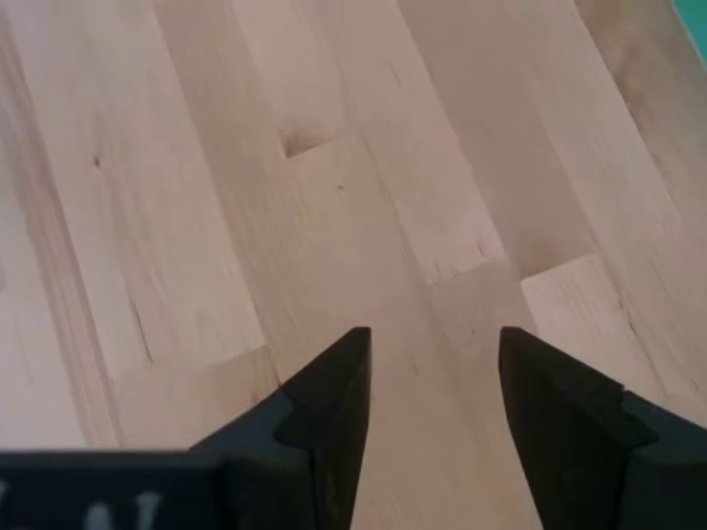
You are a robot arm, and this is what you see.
Is the point at <305, 180> nearer to the camera than the point at <578, 315>, or the other way round?
(a) the point at <578, 315> (b) the point at <305, 180>
a
So is the point at <582, 215> further from the camera than 20 in, would you say?
(a) No (b) Yes
a
How far away from the viewer does the point at <230, 448> sit?
(a) 3.9 in (b) 2.3 in (c) 1.3 in
b
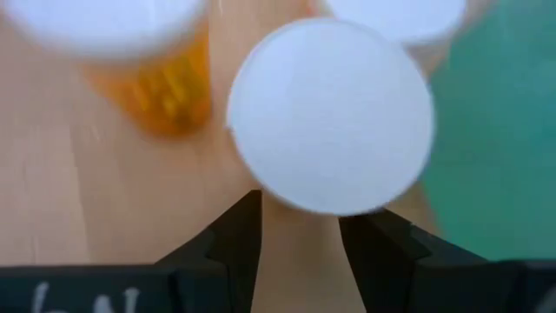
Is the point at <413, 192> nearer to the camera than the point at <267, 297>, or the other way round?
(a) the point at <413, 192> (b) the point at <267, 297>
b
So is the point at <314, 241> further from the camera than 9 in, would you say?
(a) No (b) Yes
a
How far away from the viewer does the point at <155, 186> sit?
(a) 4.6 in (b) 6.8 in
a
